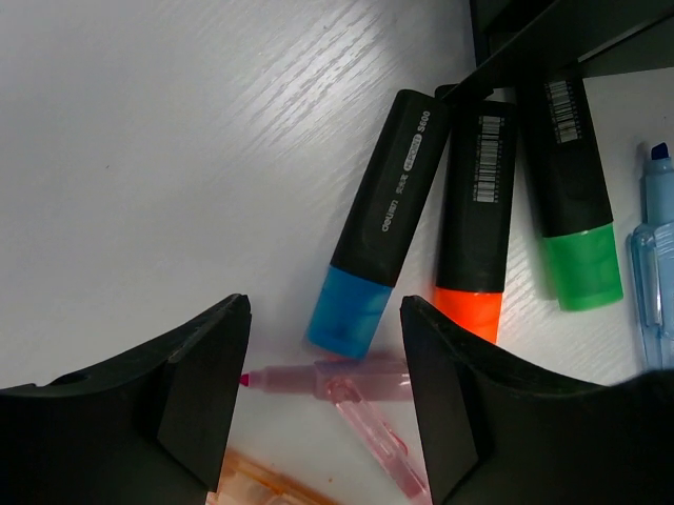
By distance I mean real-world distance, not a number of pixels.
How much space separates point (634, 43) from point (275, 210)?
0.415 ft

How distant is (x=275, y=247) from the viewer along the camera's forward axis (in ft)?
0.558

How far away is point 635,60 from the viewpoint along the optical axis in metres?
0.130

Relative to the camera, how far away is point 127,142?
0.530ft

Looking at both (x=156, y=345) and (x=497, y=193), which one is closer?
(x=156, y=345)

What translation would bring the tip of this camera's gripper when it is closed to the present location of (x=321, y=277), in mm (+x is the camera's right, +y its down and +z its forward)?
(-2, -8, 23)

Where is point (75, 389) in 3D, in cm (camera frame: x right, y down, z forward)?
(-4.2, 2.1, 6.4)

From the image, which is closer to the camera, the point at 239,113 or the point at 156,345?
the point at 156,345

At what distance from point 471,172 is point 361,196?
1.67 inches

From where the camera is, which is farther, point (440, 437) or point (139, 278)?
point (139, 278)

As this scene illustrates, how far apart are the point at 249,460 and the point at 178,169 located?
0.129 meters

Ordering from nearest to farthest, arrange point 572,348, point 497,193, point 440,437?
point 440,437 < point 497,193 < point 572,348

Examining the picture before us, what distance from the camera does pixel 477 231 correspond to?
0.514ft

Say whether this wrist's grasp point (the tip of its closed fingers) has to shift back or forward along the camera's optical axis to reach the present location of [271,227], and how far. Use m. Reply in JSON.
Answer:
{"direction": "forward", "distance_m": 0.019}

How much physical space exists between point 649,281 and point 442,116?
0.368 ft

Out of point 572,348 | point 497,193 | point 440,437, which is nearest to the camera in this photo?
point 440,437

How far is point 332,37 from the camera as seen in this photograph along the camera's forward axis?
0.520 feet

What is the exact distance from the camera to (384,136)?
0.159 metres

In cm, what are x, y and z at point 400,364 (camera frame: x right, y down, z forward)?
(2.5, 4.4, 17.2)

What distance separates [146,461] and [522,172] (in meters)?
0.163

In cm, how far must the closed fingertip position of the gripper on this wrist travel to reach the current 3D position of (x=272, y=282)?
3.3

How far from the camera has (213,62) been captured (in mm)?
158

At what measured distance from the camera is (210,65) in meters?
0.158

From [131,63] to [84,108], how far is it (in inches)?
1.00

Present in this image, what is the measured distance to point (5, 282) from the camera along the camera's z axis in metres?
0.168

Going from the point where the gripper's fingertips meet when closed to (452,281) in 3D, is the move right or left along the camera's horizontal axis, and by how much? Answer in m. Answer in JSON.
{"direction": "right", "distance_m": 0.049}

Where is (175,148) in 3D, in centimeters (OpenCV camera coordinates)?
(-6.5, -4.4, 16.3)
